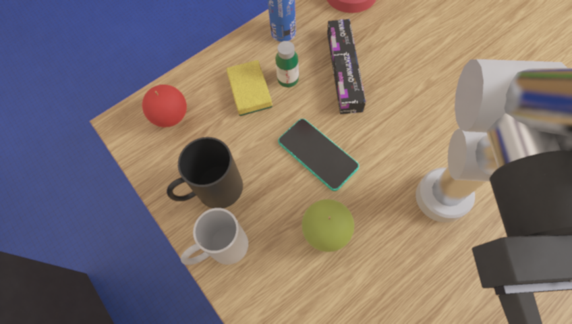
Q: How far would I have to move to get from the phone seen at <318, 154> to the bottle seen at <287, 65> in a straight line? I need it in mm.
A: 175
Q: Give me the range from the camera to the bottle seen at <287, 65>. I need it in mm.
A: 700
Q: What's the depth of the mug seen at <217, 237> in this frame? I need it in mm.
A: 642
Q: Give me the direct distance from the surface at <322, 3> to the mug seen at <217, 237>. I need it in mm.
A: 558
Q: Give an estimate of the distance between the sponge seen at <249, 88> and the surface at <556, 190>. I need it in mm.
A: 552
Q: I need to know: is the sponge seen at <249, 88> nearer the camera than the surface at <465, 90> is? Return a boolean.
A: False
Q: Is the separation between the surface at <206, 176> and the camera under 500 mm? Return a boolean.
A: False
